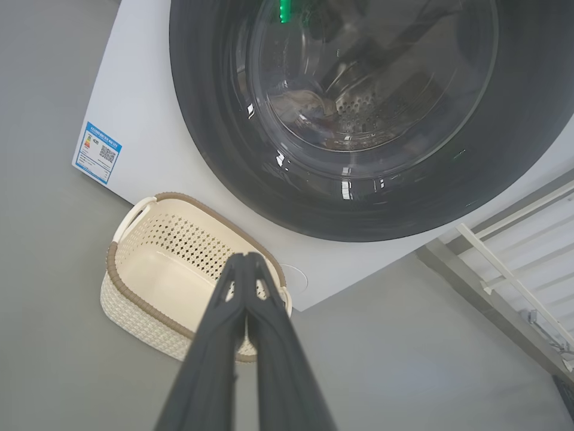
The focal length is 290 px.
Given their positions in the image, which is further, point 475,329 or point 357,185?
point 475,329

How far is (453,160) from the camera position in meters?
0.40

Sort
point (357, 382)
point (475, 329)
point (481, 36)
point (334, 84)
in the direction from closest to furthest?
point (481, 36) < point (334, 84) < point (357, 382) < point (475, 329)

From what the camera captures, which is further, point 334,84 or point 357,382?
point 357,382

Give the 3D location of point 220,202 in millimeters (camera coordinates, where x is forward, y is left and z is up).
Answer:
(522, 121, 23)

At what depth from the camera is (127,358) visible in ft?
1.35

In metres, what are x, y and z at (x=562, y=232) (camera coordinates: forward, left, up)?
(1.366, -1.214, -0.074)

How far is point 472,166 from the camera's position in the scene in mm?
396

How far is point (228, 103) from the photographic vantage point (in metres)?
0.39

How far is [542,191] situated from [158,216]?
5.264ft

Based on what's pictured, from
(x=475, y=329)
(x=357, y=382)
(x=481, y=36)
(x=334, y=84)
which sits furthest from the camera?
(x=475, y=329)

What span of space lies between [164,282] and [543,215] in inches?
63.33

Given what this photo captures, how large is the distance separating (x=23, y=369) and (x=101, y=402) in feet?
0.35

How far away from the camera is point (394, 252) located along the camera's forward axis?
0.55 metres

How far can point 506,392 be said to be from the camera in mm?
1259

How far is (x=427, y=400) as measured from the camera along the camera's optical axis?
873 millimetres

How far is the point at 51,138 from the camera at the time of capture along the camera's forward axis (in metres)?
0.52

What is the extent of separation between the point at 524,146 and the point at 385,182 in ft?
0.53

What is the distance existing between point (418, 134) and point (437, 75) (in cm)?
8.0

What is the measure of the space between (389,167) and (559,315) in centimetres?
174.2

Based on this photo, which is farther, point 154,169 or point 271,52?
point 154,169

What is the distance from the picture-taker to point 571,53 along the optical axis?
305mm

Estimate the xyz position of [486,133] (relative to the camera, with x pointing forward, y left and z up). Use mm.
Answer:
(378, -246, 101)
